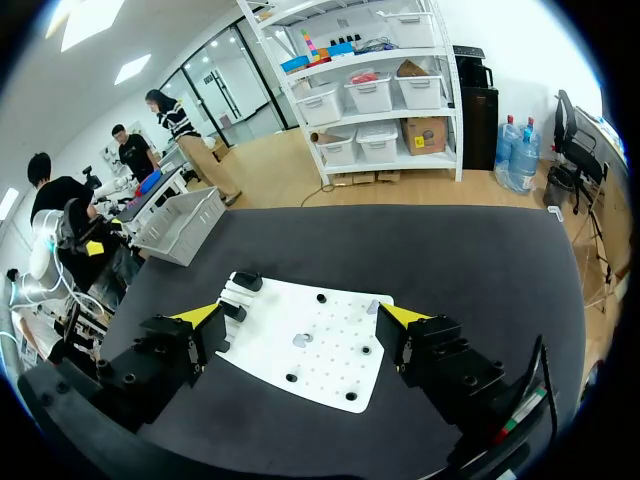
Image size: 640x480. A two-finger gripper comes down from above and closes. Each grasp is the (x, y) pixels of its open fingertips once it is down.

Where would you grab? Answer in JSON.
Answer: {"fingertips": [[294, 332], [314, 350]]}

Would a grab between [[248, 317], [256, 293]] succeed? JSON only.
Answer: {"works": false, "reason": "finger_hits_object"}

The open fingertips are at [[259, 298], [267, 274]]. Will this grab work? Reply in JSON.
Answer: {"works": true}

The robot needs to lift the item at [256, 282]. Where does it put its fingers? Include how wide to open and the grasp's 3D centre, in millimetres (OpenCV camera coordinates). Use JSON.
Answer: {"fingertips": [[244, 301], [257, 269]], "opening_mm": 64, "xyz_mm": [-98, 89, 350]}

